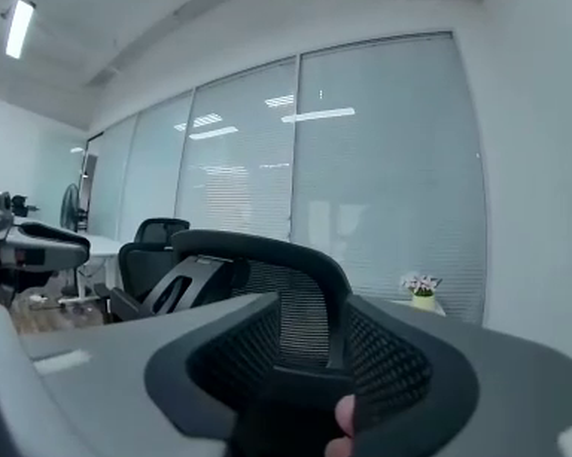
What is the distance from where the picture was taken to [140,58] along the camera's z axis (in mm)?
2387

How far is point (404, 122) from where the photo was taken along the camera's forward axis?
0.995 meters

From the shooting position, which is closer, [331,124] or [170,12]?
[331,124]

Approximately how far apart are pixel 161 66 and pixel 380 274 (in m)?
2.995

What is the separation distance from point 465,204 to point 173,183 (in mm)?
2034

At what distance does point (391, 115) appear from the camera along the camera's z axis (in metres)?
1.026

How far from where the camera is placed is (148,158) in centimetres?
200.8

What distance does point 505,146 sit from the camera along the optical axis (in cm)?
73.8

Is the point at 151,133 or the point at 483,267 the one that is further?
the point at 151,133

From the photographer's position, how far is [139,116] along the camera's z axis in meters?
2.176

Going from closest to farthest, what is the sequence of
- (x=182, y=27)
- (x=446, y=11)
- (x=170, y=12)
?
(x=446, y=11)
(x=170, y=12)
(x=182, y=27)

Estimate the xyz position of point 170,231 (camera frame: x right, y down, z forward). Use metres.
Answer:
(-0.618, 0.028, 1.176)

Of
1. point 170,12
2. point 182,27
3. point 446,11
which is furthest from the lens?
point 182,27

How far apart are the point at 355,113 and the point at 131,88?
299.3 cm

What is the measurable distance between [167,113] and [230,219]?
1344 millimetres

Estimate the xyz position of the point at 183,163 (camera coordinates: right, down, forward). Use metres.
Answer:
(-0.848, -0.513, 1.750)

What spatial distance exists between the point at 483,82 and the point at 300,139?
110.1cm

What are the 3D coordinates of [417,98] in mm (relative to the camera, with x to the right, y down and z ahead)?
(699, -681, 950)

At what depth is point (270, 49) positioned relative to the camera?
1.370 metres

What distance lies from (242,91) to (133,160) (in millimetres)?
1499

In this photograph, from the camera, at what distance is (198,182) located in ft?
5.440

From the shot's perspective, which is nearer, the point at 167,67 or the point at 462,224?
the point at 462,224

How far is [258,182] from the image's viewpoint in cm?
140.8
